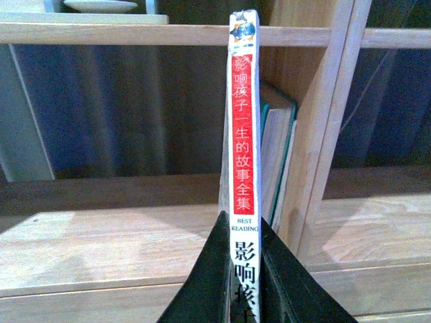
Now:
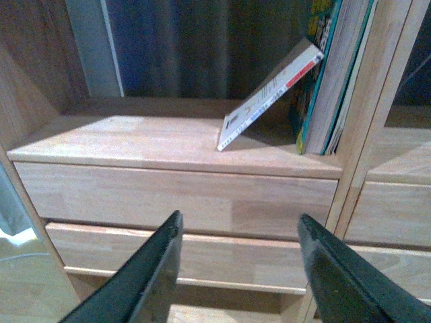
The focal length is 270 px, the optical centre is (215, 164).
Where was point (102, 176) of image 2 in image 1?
[25, 305]
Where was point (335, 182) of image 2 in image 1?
hidden
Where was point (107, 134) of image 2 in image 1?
[30, 246]
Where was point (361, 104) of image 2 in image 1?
[292, 212]
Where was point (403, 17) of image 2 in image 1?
[318, 148]
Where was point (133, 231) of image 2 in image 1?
out of view
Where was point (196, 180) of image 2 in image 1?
[138, 294]
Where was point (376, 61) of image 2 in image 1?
[301, 180]
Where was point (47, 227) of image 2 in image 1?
out of view
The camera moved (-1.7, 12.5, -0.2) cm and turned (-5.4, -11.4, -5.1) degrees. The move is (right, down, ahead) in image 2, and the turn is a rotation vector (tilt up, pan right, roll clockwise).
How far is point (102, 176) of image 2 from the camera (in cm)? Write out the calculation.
Match in image 1: (25, 305)
Lens distortion: small
With the camera's turn undone = (25, 305) rotated by (5.4, 11.4, 5.1) degrees = (93, 249)
Disparity in y = 249 - 176 = 73 px
Pixels from centre = 249 - 164 = 85 px
Depth = (focal length * move down - pixels from centre * move ahead) / disparity = (270 * 12.5 - 85 * (-0.2)) / 73 = (3375 - (-17)) / 73 = 3392 / 73 = 46.5 cm
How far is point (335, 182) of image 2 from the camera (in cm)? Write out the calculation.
Match in image 1: hidden, so can't triangulate
Depth by eye ≈ 41.4 cm
